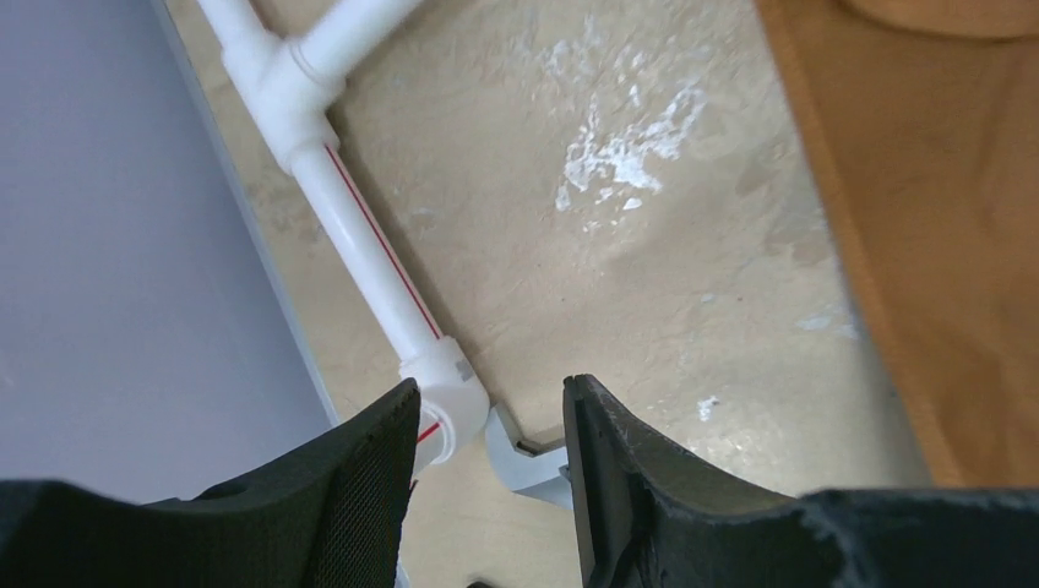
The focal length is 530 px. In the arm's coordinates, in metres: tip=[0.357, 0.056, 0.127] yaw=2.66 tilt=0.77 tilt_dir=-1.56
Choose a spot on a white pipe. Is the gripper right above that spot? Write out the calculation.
White pipe: at (330, 43)
Where the gripper would land: (607, 316)
Error right in the image ≈ -0.128 m
Error up in the image ≈ 0.127 m
Image right, in the arm's axes = (cos(yaw), sin(yaw)) = (cos(2.66), sin(2.66)) = (-0.886, 0.463)
Image up, in the arm's axes = (-sin(yaw), cos(yaw)) = (-0.463, -0.886)
Move = error right × image right + error up × image up = -0.128 × (-0.886, 0.463) + 0.127 × (-0.463, -0.886) = (0.055, -0.172) m
Goal = tip + move = (0.357, 0.056) + (0.055, -0.172) = (0.412, -0.116) m
Length of the move = √(0.055² + (-0.172)²) = 0.181 m
Lined up (within 0.02 m)? 0.181 ≥ 0.02, so no
